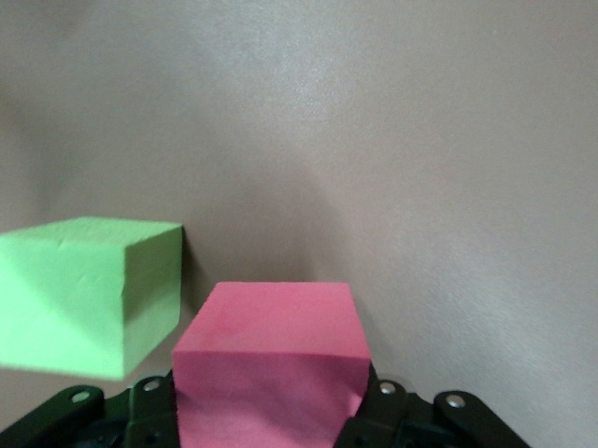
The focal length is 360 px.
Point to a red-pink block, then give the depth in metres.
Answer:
[271, 360], 0.106 metres

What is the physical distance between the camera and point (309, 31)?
0.18m

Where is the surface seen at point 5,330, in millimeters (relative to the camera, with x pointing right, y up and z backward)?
(-129, -45, -156)

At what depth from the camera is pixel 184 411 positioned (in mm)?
111

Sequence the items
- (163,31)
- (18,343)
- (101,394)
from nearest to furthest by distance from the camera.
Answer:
(101,394) < (18,343) < (163,31)

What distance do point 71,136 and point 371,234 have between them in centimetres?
17.7

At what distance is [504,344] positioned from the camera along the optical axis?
0.655ft

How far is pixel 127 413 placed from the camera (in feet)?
0.35

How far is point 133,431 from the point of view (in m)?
0.09

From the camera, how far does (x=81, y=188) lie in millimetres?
208

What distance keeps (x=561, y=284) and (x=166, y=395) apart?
0.20 metres

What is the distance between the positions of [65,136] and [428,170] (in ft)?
0.66

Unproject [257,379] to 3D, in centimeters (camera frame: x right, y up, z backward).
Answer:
(-1.3, -4.5, -10.8)

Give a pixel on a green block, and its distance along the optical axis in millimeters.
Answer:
(89, 294), 150 millimeters

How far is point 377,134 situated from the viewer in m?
0.19

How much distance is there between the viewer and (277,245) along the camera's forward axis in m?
0.20

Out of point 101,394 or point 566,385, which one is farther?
point 566,385

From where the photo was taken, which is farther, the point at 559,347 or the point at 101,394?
the point at 559,347

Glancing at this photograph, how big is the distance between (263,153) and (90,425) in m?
0.14
